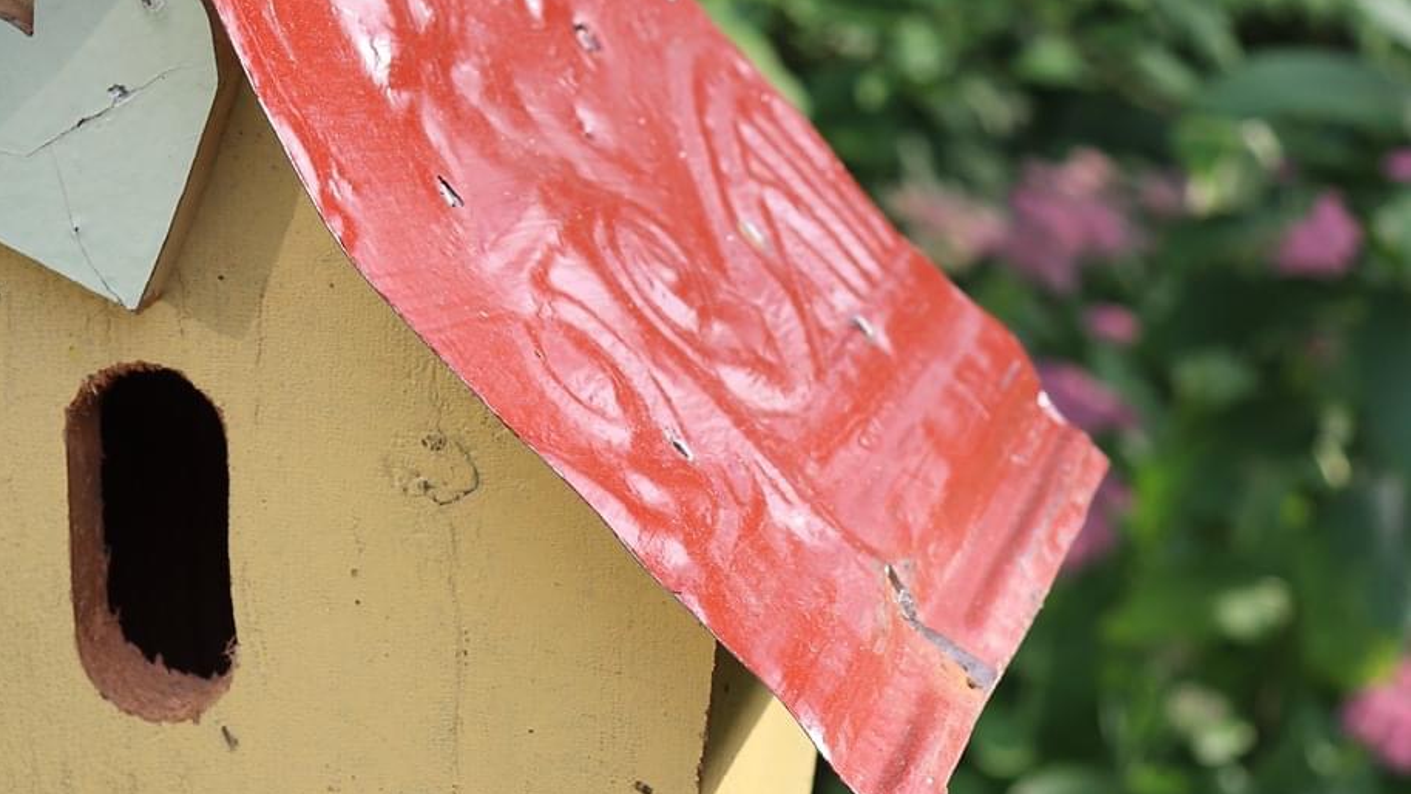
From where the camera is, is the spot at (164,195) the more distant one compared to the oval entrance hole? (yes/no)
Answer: no
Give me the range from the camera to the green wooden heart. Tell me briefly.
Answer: The green wooden heart sits 26.7 in from the camera.
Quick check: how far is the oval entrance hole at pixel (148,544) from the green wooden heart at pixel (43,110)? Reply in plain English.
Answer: Straight-line distance, the oval entrance hole at pixel (148,544) to the green wooden heart at pixel (43,110): 5.8 in.
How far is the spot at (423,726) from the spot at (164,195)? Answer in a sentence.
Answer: distance from the spot at (423,726) to the spot at (164,195) is roughly 3.7 in
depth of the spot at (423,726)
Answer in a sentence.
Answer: In this image, the depth of the spot at (423,726) is roughly 27.6 in.
